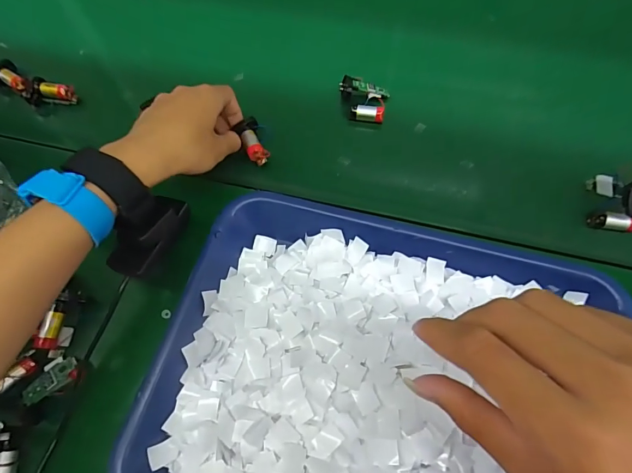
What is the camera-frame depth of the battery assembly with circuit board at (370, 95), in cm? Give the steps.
Opposite edges: (339, 83), (389, 97)
Real span across the line of sight ≈ 5.6 cm
Span in the image = √((389 - 339)² + (97 - 83)²) = 52 px
Focal length ≈ 380 px
Depth = focal length · real span / span in the image = 380 · 5.6 / 52 = 40.9 cm
